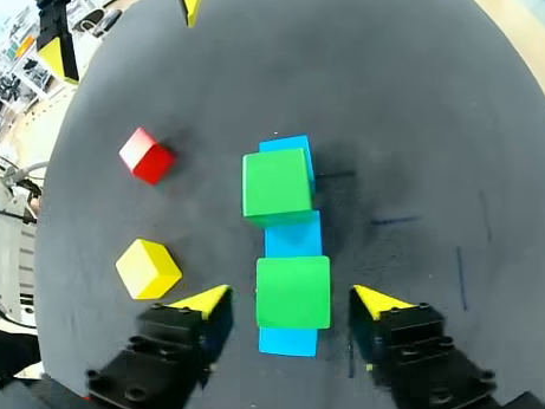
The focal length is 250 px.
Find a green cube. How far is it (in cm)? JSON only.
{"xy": [293, 292], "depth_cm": 9.5}
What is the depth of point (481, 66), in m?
0.190
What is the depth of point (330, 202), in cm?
16.5
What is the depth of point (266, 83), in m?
0.201
